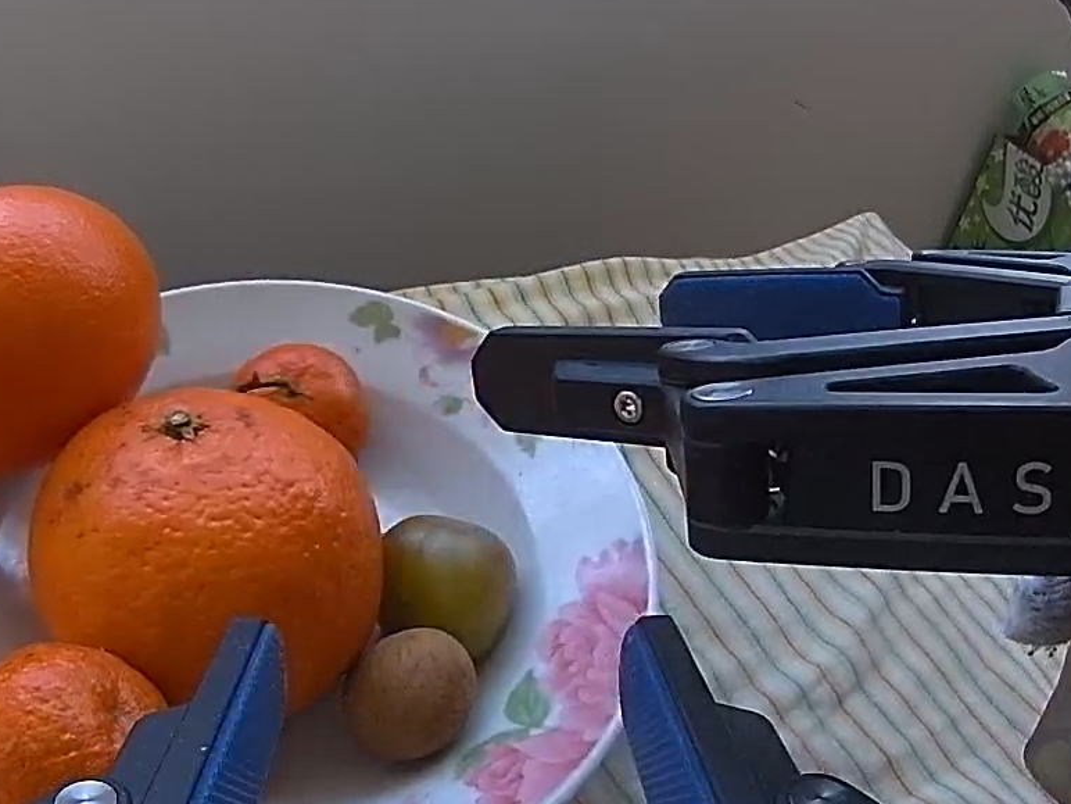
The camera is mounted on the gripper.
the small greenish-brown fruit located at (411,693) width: 24 millimeters
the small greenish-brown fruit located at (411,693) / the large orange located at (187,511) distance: 54 millimeters
